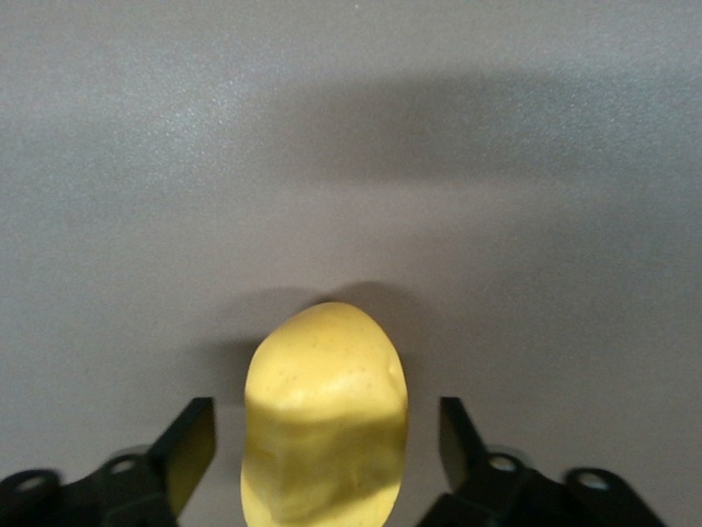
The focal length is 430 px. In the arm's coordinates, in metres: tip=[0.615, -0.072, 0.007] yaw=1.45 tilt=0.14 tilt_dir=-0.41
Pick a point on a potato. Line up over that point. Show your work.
Potato: at (326, 423)
Where the gripper would land: (327, 429)
Gap right in the image ≈ 0.004 m
Gap up in the image ≈ 0.024 m
Image right, in the arm's axes = (cos(yaw), sin(yaw)) = (cos(1.45), sin(1.45)) = (0.121, 0.993)
Image up, in the arm's axes = (-sin(yaw), cos(yaw)) = (-0.993, 0.121)
Move = gap right × image right + gap up × image up = 0.004 × (0.121, 0.993) + 0.024 × (-0.993, 0.121) = (-0.023, 0.007) m
New position = tip + move = (0.615, -0.072) + (-0.023, 0.007) = (0.592, -0.065) m
Length of the move = √((-0.023)² + 0.007²) = 0.024 m
Lined up before the move (within 0.02 m)? 0.024 ≥ 0.02, so no
